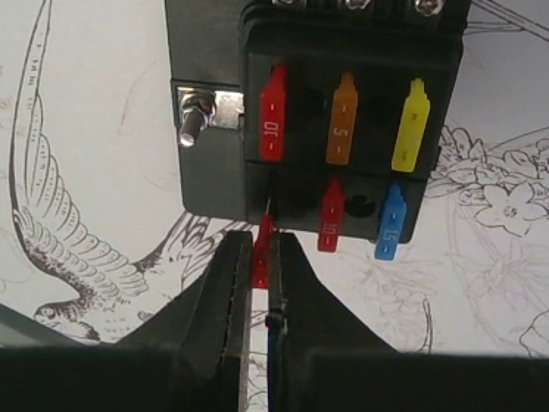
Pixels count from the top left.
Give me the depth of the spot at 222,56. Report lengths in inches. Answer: 5.6 in
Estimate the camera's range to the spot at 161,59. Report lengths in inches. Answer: 6.0 in
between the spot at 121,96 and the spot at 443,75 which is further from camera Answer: the spot at 121,96
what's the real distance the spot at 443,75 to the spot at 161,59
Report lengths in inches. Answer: 2.9 in
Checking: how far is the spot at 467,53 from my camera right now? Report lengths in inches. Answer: 5.5 in
